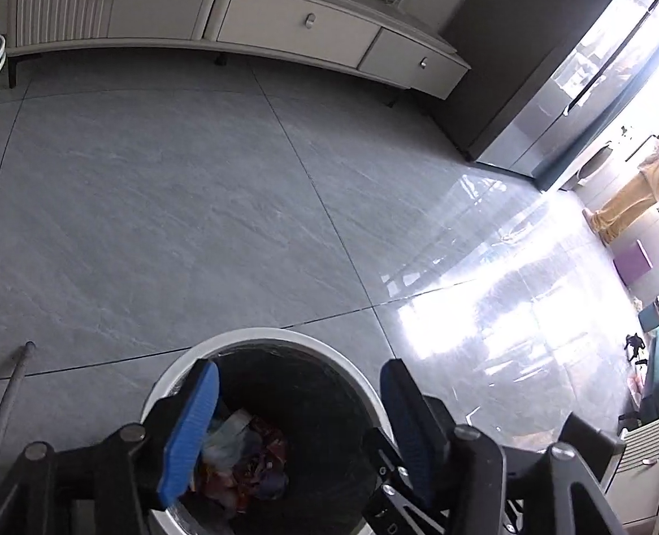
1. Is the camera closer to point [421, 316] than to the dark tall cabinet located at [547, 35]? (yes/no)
yes
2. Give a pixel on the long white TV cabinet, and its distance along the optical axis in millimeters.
[220, 12], 784 mm
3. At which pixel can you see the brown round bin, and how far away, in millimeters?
no brown round bin in view
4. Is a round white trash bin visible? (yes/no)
yes
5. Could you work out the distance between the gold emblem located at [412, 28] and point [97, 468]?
can't see any gold emblem
